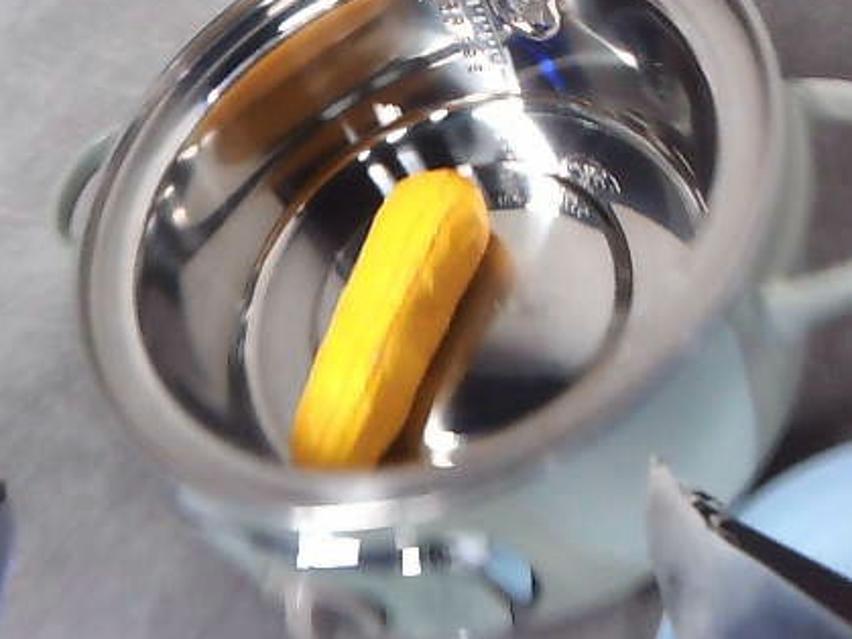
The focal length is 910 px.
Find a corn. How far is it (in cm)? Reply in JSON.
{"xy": [428, 239], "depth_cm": 33.4}
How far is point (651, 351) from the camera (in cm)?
23.0
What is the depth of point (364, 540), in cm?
25.2
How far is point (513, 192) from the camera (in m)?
0.386
